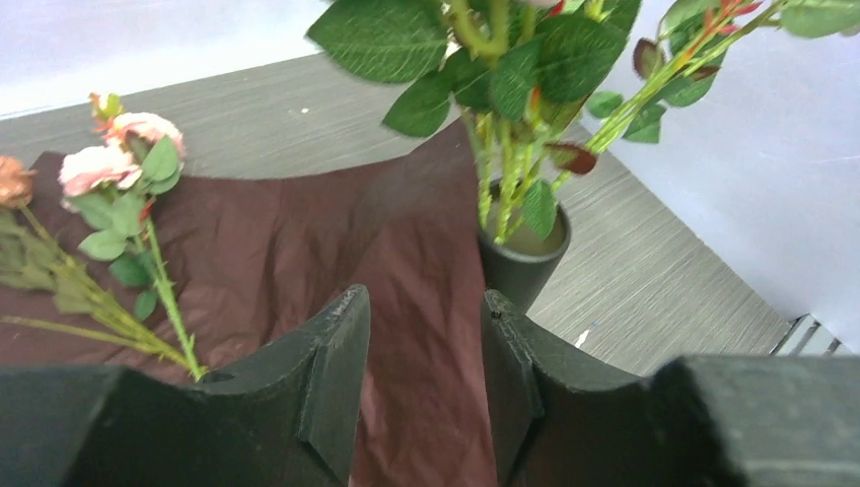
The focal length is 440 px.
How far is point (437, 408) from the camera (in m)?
0.303
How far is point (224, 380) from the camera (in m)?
0.069
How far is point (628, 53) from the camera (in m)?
0.628
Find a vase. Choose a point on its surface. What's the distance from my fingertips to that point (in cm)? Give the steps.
Where the fingertips would meet: at (422, 299), depth ≈ 14.9 cm
Vase: at (520, 261), depth ≈ 26.6 cm
Ahead = object depth − fingertip depth = 26.6 − 14.9 = 11.7 cm
Right of the fingertips ≈ 5.8 cm
Down from the fingertips ≈ -0.9 cm
Total distance = √(ahead² + right² + down²) = √(11.7² + 5.8² + (-0.9)²) = 13.1 cm
